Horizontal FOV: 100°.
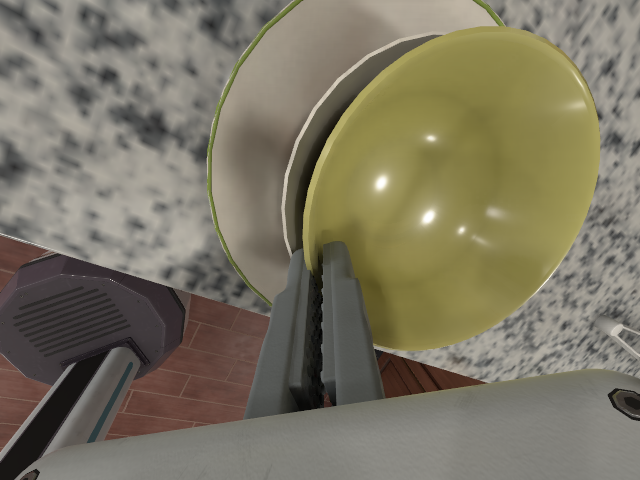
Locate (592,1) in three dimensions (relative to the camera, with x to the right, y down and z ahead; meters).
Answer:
(0.186, -0.162, 0.181)

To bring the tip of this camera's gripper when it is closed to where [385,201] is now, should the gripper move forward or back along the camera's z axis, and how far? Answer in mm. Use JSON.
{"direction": "forward", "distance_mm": 30}

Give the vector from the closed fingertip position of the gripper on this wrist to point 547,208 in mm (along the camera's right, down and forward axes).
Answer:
(120, -20, -4)

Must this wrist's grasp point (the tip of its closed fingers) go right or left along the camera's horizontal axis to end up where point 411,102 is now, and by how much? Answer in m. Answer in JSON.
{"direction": "right", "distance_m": 0.045}

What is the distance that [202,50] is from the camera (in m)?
0.142

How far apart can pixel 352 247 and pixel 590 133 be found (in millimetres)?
122

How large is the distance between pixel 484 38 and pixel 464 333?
0.439ft

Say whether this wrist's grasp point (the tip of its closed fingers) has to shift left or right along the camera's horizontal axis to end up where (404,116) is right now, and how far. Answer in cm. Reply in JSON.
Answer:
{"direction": "right", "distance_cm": 4.4}

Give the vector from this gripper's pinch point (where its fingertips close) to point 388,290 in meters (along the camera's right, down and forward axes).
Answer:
(0.042, 0.029, 0.024)

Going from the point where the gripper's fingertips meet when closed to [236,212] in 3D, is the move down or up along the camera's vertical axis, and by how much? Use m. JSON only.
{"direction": "up", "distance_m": 0.020}

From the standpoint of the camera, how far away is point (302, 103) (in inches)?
6.08

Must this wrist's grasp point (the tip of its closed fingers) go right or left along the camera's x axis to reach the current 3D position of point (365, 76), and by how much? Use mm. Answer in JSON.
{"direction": "right", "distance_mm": 18}

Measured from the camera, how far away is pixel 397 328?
146 mm

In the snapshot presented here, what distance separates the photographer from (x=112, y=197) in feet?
0.515

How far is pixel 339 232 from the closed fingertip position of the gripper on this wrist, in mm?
21

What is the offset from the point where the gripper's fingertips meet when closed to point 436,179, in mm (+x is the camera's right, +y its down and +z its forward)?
(76, -44, 32)

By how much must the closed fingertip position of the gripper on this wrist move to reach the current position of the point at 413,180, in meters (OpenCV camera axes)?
(0.059, -0.043, 0.028)

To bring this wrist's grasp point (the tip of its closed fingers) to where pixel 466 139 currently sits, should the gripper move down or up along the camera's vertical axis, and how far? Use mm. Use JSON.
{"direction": "up", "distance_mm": 62}

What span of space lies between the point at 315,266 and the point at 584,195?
0.134 m

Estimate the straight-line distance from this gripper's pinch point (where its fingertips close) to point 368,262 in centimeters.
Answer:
4.2
